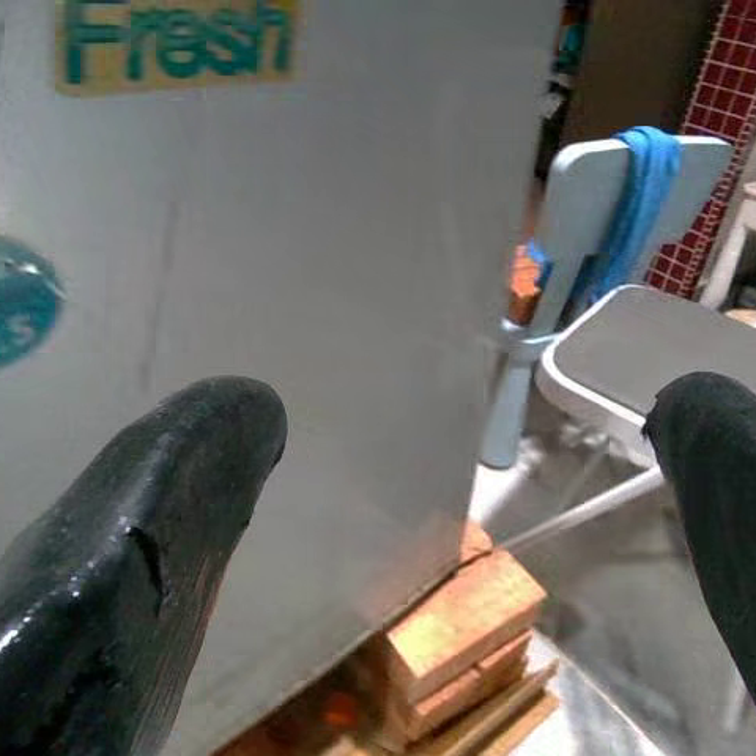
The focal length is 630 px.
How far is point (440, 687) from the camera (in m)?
0.714
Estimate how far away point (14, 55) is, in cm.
24.6
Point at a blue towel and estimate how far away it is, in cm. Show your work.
Location: (654, 166)
Endpoints: (613, 287), (654, 127)
Size in the image = √((654 - 613)² + (287 - 127)²) = 165 px
True size ≈ 24.6 cm
Depth = focal length · true size / size in the image = 630 · 24.6 / 165 = 93.9 cm
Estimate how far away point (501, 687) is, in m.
0.793
